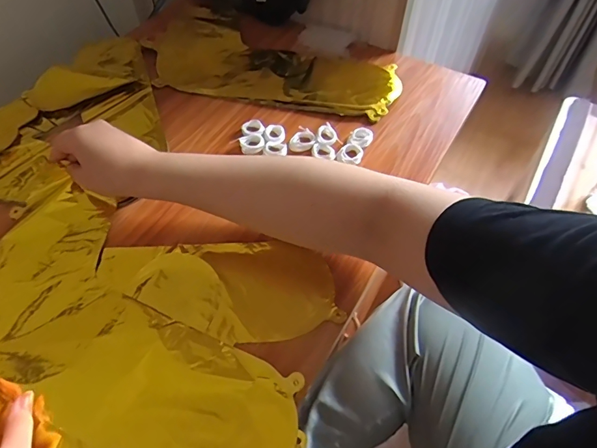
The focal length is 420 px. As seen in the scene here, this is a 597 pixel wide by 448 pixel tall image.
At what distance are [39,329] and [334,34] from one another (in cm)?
58.0

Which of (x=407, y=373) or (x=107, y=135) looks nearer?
(x=107, y=135)

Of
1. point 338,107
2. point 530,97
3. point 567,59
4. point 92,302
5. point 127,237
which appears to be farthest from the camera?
point 567,59

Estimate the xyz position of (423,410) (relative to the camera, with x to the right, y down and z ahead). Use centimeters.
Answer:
(16.6, 25.0, 58.4)

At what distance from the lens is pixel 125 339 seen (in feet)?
1.26

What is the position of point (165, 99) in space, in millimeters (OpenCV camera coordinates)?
(-191, -177, 594)

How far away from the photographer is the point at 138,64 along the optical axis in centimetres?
66.1

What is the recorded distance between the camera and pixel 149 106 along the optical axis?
581 mm

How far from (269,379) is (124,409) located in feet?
0.41

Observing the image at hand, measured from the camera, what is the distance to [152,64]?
25.37 inches

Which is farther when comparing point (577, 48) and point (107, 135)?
point (577, 48)

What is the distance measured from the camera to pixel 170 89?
61.0 centimetres

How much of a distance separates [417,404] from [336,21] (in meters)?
0.59

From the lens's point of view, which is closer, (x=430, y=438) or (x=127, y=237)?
(x=127, y=237)

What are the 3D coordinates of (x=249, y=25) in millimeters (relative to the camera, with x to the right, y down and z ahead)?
(-87, -345, 733)

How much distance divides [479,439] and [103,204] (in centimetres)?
54.4

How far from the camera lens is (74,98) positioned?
591mm

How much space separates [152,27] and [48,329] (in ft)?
1.69

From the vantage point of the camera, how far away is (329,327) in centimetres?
40.9

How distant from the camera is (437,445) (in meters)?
0.57

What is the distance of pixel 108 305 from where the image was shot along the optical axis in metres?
0.41

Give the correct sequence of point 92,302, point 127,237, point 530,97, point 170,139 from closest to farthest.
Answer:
point 92,302 → point 127,237 → point 170,139 → point 530,97

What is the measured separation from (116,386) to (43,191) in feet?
0.86
